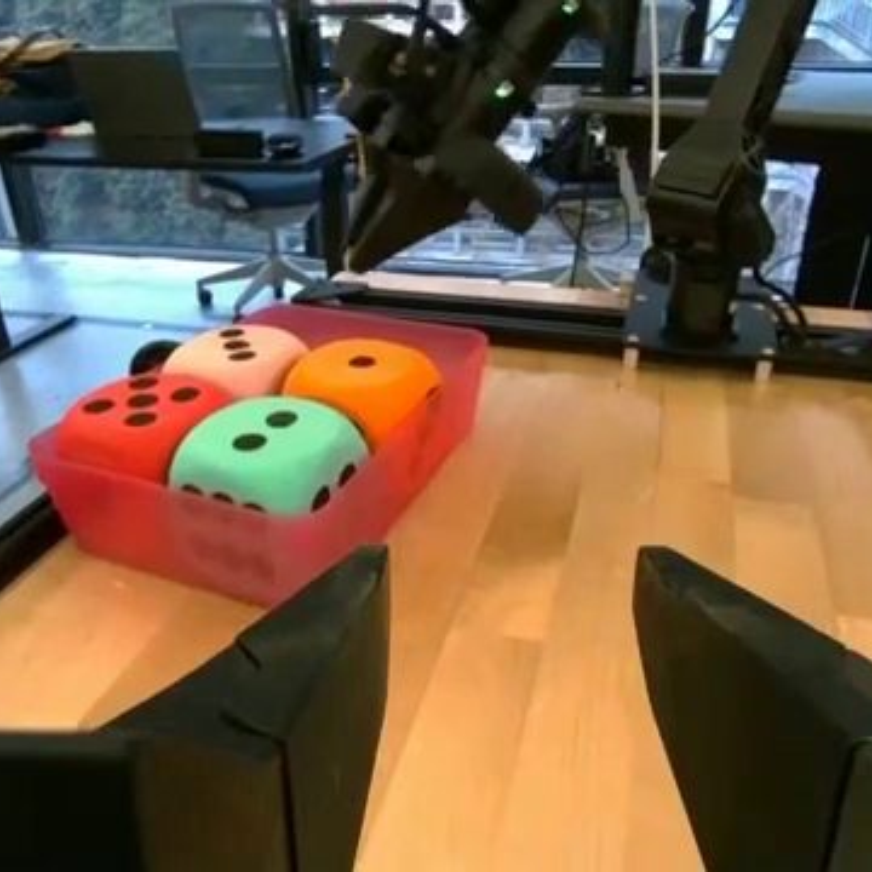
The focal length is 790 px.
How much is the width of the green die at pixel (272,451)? Roughly 8.4 cm.
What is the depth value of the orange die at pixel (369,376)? Looks like 47.0 cm.
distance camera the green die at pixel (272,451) Maybe 38.6 cm.
